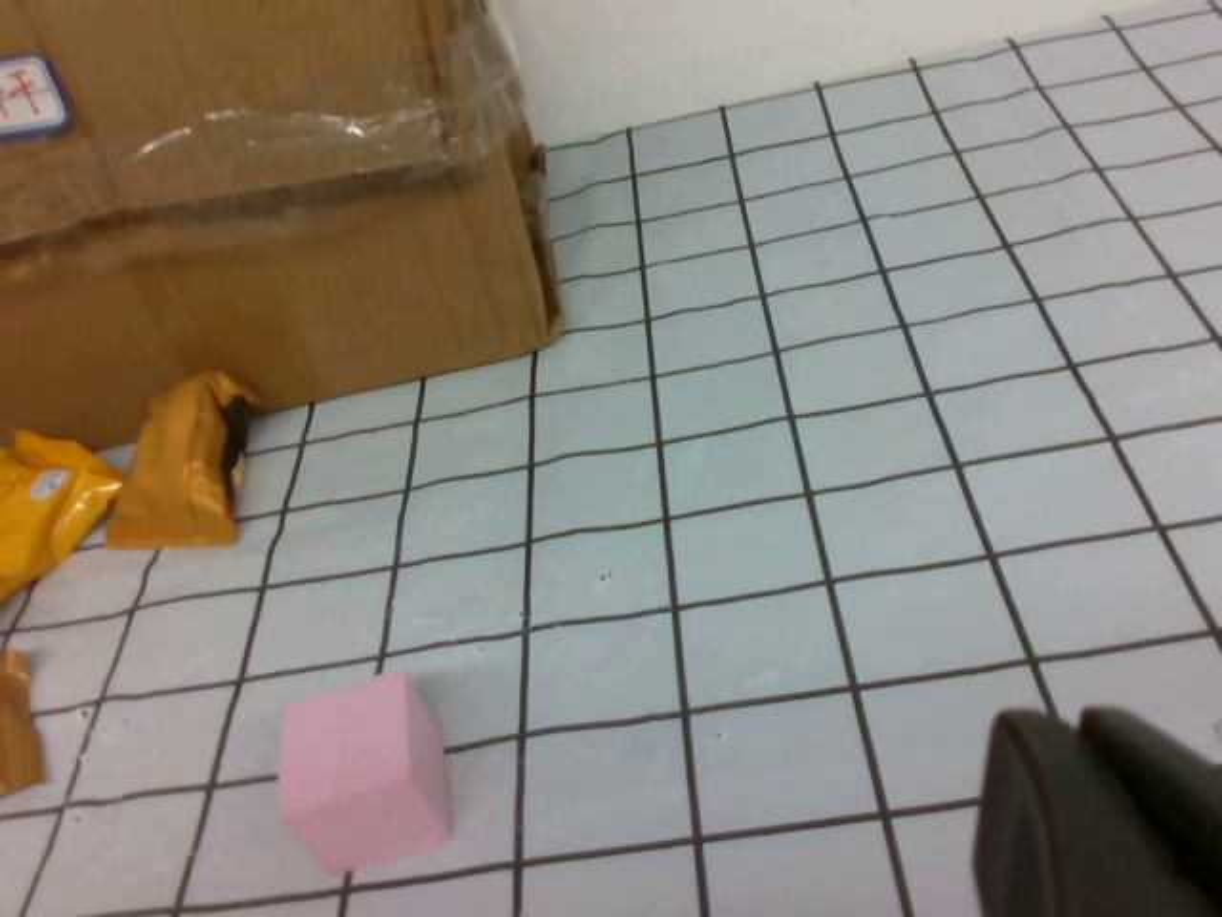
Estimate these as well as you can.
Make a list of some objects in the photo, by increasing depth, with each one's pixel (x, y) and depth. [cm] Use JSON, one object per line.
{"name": "pink cube", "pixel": [363, 776], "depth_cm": 32.0}
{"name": "brown cardboard box", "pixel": [298, 201], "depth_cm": 42.1}
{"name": "orange snack packet", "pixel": [180, 490], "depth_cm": 43.3}
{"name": "orange snack packet", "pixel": [54, 493], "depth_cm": 44.1}

